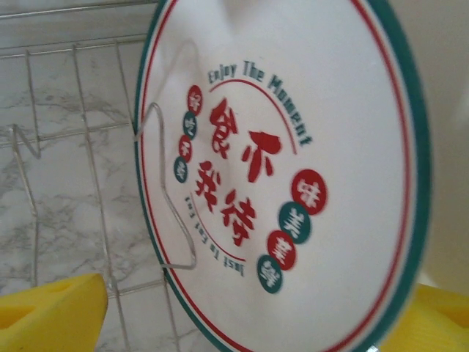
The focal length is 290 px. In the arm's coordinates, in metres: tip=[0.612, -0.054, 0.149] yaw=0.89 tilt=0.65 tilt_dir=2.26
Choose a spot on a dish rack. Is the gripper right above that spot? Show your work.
Dish rack: pixel (18, 139)
Spot straight below the gripper: (219, 270)
Gap right in the picture ≈ -0.143 m
Gap up in the picture ≈ 0.085 m
Picture right, in the arm's axes = (cos(yaw), sin(yaw)) = (cos(0.89), sin(0.89)) = (0.629, 0.777)
Picture up, in the arm's axes = (-sin(yaw), cos(yaw)) = (-0.777, 0.629)
Move = gap right · picture right + gap up · picture up = -0.143 · (0.629, 0.777) + 0.085 · (-0.777, 0.629) = (-0.156, -0.058) m
New position = tip + move = (0.612, -0.054) + (-0.156, -0.058) = (0.456, -0.112) m
Length of the move = √((-0.156)² + (-0.058)²) = 0.166 m
Lined up (within 0.02 m)? 0.166 ≥ 0.02, so no
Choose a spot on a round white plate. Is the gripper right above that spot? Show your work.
Round white plate: pixel (290, 100)
Spot straight below the gripper: (219, 270)
Gap right in the picture ≈ 0.018 m
Gap up in the picture ≈ 0.064 m
Picture right, in the arm's axes = (cos(yaw), sin(yaw)) = (cos(0.89), sin(0.89)) = (0.629, 0.777)
Picture up, in the arm's axes = (-sin(yaw), cos(yaw)) = (-0.777, 0.629)
Move = gap right · picture right + gap up · picture up = 0.018 · (0.629, 0.777) + 0.064 · (-0.777, 0.629) = (-0.038, 0.054) m
New position = tip + move = (0.612, -0.054) + (-0.038, 0.054) = (0.574, 0.000) m
Length of the move = √((-0.038)² + 0.054²) = 0.066 m
Lined up (within 0.02 m)? 0.066 ≥ 0.02, so no
